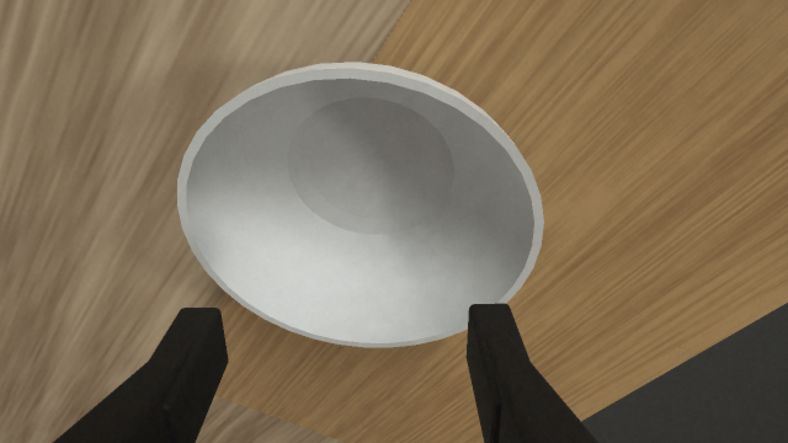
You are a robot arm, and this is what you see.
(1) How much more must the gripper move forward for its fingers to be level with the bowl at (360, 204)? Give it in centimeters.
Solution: 10 cm.
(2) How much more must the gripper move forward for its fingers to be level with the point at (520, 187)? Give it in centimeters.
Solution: 6 cm.
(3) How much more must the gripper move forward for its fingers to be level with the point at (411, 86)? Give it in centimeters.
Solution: 5 cm.
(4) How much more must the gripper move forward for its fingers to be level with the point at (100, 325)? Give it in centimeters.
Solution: 15 cm.
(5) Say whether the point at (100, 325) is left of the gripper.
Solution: Yep.
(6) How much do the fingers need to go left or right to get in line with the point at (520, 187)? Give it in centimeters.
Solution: Right by 5 cm.
